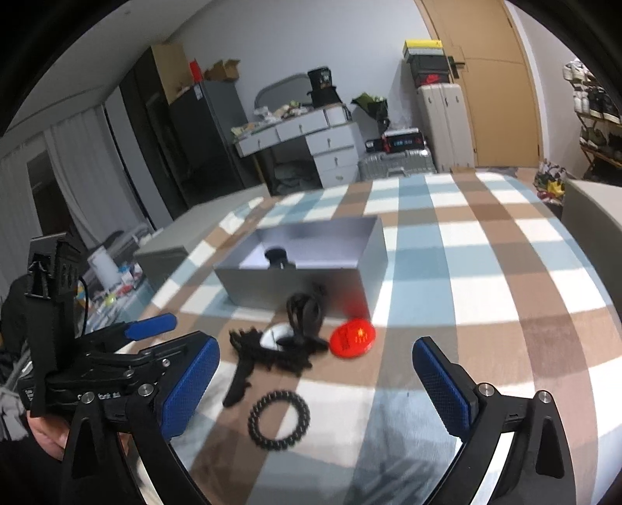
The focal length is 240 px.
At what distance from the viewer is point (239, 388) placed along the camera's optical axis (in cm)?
18.6

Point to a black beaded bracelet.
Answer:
(279, 420)

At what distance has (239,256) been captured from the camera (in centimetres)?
30.7

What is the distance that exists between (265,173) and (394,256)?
205.2cm

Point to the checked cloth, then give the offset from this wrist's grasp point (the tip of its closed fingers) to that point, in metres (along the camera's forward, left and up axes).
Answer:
(486, 272), offset (0.083, -0.181, 0.033)

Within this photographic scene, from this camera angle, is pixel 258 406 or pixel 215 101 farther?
pixel 215 101

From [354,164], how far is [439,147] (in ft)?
2.05

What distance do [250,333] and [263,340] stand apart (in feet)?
0.05

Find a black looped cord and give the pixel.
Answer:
[305, 311]

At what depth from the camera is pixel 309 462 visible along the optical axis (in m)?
0.12

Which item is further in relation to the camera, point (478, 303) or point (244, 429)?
point (478, 303)

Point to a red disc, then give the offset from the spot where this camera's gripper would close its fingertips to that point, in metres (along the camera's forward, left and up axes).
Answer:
(353, 337), offset (0.072, -0.030, -0.022)

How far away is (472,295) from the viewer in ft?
0.65

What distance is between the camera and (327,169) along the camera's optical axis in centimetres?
169.8

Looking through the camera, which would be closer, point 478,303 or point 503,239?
point 478,303

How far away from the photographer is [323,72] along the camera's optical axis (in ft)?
4.10

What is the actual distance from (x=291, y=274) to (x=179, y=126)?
2.37 metres

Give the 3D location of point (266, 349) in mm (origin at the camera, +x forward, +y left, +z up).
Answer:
(201, 45, -71)

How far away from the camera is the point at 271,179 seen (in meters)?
2.08

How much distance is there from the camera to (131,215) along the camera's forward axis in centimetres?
257.7

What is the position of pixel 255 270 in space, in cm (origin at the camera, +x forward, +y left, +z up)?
(23.6, 6.2, -0.1)

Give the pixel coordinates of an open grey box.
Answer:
(303, 268)
